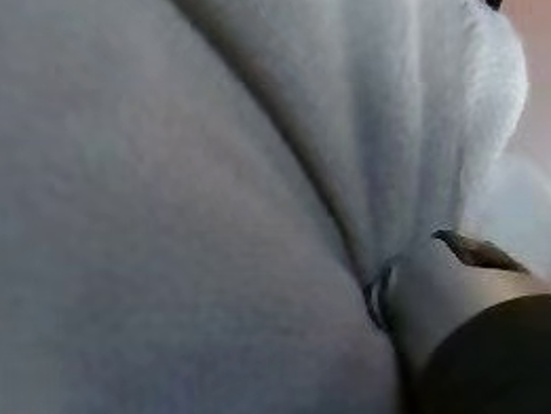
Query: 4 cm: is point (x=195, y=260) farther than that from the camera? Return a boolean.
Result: True
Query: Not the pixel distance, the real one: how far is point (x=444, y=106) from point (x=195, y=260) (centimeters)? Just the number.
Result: 5.3
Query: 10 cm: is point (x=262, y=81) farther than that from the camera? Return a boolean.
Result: False
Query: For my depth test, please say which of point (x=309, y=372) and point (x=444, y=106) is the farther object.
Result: point (x=444, y=106)
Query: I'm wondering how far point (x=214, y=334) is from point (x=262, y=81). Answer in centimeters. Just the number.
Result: 3.3
